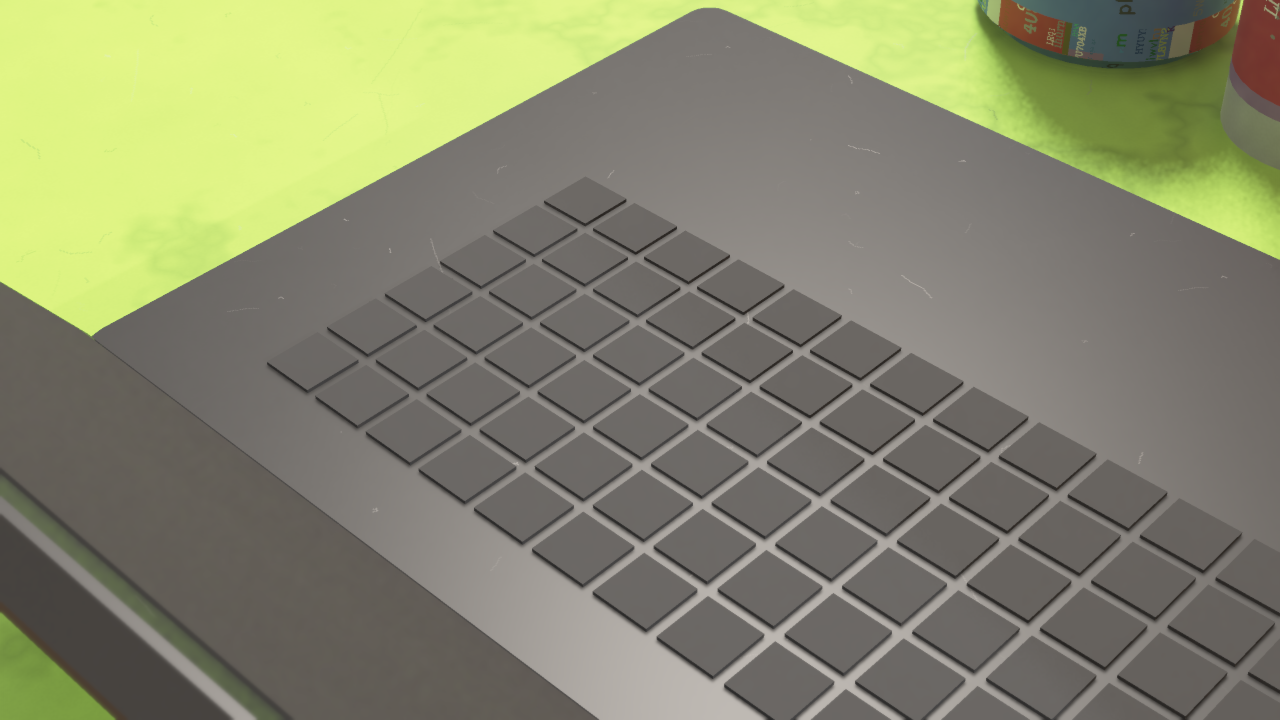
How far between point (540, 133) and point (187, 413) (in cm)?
15.7

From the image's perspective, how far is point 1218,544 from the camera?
42.5 centimetres

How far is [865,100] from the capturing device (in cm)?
57.0

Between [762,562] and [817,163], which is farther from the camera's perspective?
[817,163]

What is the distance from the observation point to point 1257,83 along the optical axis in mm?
554

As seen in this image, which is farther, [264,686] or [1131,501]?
[1131,501]

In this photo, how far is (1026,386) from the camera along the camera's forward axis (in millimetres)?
469

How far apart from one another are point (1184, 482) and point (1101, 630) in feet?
0.176

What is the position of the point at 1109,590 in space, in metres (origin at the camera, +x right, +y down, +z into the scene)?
(0.101, 0.049, 0.415)

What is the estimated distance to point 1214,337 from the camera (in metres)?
0.482

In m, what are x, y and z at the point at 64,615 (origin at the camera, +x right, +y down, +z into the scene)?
(-0.052, 0.023, 0.175)

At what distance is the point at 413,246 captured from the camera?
1.695ft

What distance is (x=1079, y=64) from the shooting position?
607mm

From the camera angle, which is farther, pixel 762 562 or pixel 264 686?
pixel 762 562

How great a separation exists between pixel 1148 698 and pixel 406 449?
0.175 m

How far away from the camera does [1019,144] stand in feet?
1.807

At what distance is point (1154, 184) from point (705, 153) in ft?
0.425

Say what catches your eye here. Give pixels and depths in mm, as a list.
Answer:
- laptop (671, 430): 457 mm
